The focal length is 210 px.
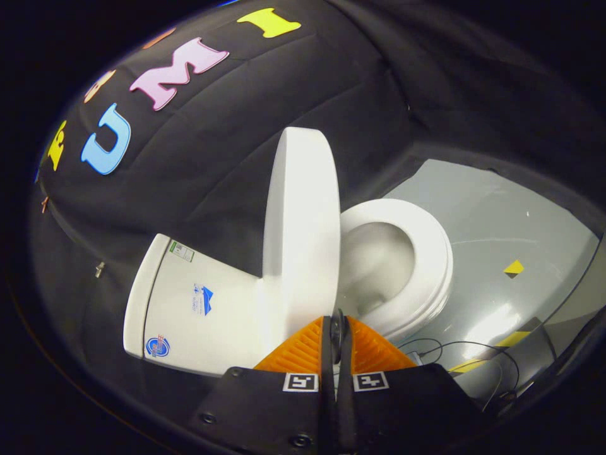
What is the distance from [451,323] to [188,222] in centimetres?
112.1

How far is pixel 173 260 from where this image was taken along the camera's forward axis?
15.57 inches

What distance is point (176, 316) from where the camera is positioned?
11.72 inches

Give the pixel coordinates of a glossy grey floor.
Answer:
(511, 215)

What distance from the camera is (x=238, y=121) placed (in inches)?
24.87

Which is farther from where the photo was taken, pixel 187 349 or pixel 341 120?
pixel 341 120

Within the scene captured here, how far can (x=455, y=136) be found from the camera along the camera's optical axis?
0.66 metres

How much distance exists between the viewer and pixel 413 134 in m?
0.83

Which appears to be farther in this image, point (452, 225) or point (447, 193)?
point (447, 193)

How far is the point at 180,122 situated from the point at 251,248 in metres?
0.76

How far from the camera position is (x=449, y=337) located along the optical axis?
424 mm

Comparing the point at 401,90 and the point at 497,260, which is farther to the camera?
the point at 401,90

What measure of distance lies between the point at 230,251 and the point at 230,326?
0.69 meters

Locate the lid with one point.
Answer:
(301, 215)

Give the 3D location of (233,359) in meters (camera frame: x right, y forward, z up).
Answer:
(-0.144, 0.300, -0.279)

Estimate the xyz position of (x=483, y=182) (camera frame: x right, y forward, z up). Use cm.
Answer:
(76.7, 62.4, 24.3)

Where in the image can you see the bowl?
[375, 259]

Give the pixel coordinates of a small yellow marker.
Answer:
[514, 267]

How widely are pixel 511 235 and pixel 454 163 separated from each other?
1.714ft

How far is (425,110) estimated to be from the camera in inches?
26.21

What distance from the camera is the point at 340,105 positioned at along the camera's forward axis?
67.0cm
